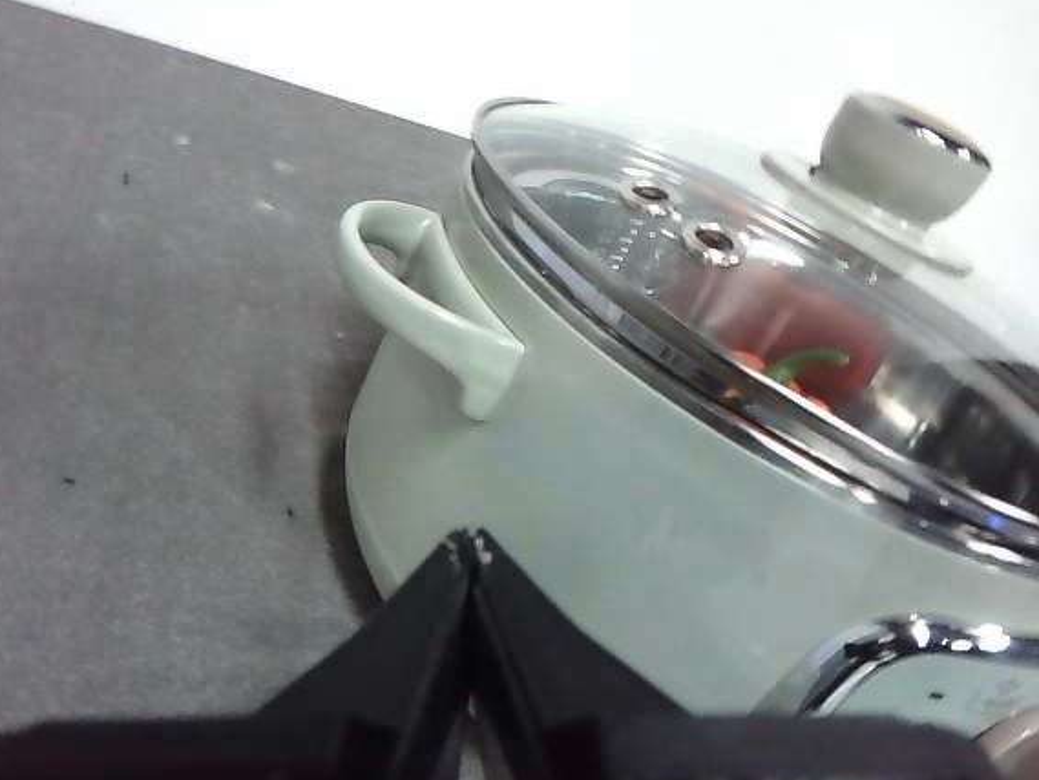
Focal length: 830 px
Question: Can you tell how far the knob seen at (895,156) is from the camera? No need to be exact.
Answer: 23cm

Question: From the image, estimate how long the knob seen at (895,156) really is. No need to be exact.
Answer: 4cm

